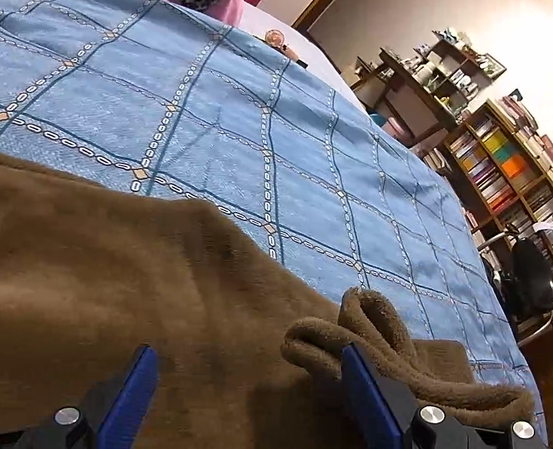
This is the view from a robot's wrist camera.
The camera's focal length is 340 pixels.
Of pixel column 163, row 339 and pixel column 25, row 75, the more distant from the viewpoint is pixel column 25, row 75.
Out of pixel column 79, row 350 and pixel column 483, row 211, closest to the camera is pixel column 79, row 350.
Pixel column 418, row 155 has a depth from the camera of 262.2cm.
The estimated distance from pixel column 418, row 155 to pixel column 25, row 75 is 282.2cm.
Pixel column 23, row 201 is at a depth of 14.2cm.
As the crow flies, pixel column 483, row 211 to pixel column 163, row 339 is 253.6cm.
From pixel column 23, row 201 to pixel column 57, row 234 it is 2.8cm.
